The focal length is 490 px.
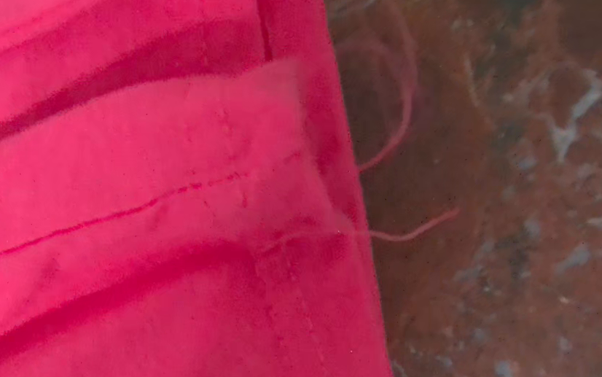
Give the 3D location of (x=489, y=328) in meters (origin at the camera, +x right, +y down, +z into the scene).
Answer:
(0.040, 0.029, 0.113)

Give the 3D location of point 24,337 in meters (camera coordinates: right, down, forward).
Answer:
(-0.061, 0.030, 0.096)

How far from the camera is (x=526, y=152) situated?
0.377 ft

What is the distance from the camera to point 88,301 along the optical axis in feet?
0.322

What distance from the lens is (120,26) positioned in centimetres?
10.4

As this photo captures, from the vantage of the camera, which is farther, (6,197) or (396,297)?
(396,297)

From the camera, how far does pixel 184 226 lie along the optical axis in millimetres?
98

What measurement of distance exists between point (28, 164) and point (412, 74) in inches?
3.20

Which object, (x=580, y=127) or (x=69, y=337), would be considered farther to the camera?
(x=580, y=127)

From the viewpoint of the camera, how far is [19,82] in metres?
0.100

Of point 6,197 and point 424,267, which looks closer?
point 6,197

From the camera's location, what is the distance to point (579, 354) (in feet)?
0.371

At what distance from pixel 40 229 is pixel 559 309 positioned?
110 mm

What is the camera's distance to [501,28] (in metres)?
0.116

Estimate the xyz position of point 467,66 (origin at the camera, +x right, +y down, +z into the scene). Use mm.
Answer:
(33, -22, 115)

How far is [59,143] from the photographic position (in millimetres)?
92

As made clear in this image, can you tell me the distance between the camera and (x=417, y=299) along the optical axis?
0.112 metres

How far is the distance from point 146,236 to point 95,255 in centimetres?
1.1

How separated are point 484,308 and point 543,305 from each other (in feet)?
0.039

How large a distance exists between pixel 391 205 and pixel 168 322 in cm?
5.4
